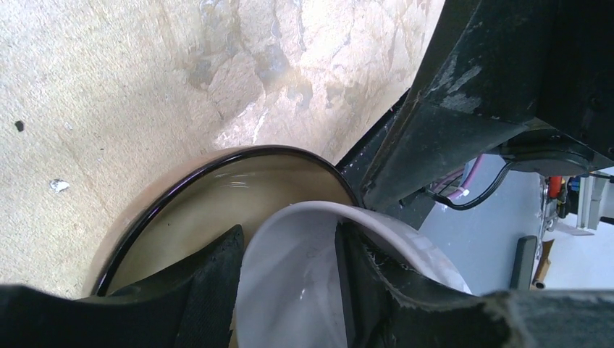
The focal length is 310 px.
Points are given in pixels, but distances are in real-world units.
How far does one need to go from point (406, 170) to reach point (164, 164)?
11.5cm

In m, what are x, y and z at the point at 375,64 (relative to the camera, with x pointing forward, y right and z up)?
(0.249, 0.051, 0.090)

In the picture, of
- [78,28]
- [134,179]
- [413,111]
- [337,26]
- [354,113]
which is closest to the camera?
[413,111]

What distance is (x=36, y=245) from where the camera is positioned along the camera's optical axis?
0.13 m

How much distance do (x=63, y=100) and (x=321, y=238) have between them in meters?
0.12

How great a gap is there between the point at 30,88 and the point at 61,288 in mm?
84

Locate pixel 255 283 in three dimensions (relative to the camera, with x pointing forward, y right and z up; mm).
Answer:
(146, -27, -50)

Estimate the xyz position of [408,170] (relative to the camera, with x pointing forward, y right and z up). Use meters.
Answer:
(0.115, 0.036, 0.002)

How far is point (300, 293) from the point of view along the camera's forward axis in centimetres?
15.4

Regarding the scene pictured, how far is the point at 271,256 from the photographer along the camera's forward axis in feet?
0.48

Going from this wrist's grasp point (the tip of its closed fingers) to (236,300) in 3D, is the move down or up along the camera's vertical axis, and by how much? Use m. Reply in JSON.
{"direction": "down", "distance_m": 0.032}

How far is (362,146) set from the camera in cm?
25.5

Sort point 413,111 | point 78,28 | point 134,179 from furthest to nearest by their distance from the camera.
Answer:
point 134,179 > point 78,28 > point 413,111

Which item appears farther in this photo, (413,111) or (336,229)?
(336,229)

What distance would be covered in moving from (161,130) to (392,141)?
0.362 ft

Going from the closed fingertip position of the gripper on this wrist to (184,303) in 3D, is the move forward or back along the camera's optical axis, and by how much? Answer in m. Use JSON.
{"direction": "back", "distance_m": 0.067}

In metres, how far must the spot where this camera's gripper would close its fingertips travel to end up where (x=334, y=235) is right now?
0.02

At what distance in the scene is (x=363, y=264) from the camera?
10.2cm

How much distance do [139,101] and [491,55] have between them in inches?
5.67

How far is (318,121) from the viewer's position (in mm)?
218

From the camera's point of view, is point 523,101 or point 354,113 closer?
point 523,101

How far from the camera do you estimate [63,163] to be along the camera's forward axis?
0.419 feet

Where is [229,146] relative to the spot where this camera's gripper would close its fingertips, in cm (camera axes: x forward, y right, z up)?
(2.9, -3.9, 4.2)

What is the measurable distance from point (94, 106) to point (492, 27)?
0.501ft

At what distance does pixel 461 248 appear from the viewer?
0.41 meters

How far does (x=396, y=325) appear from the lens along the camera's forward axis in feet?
0.22

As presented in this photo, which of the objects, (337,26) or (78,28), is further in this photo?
(337,26)
